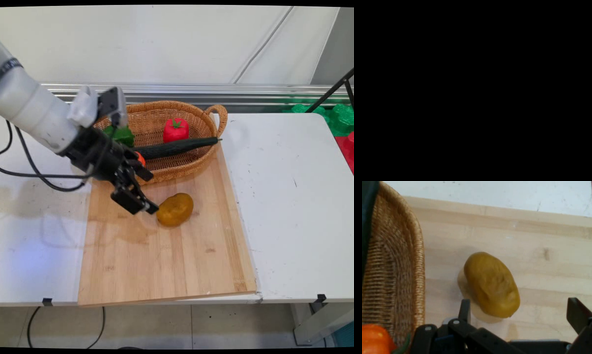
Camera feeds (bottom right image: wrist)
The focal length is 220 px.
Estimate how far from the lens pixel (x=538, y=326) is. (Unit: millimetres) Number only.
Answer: 301
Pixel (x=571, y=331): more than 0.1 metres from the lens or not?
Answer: yes
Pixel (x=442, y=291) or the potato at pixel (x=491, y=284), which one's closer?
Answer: potato at pixel (x=491, y=284)
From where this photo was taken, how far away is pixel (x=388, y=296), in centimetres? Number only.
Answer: 29.0
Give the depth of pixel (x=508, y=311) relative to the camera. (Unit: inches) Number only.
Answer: 10.1
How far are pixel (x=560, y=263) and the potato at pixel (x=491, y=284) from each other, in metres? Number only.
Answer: 0.146
